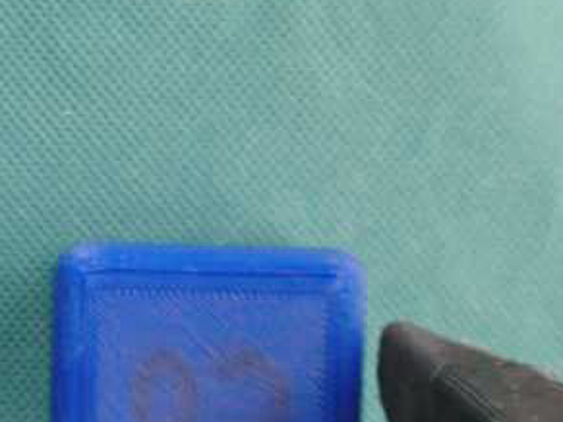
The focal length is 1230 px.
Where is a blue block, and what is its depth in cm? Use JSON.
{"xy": [204, 395], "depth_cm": 15.3}
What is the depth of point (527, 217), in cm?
19.8
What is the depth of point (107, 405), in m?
0.153
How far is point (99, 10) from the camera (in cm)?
19.5
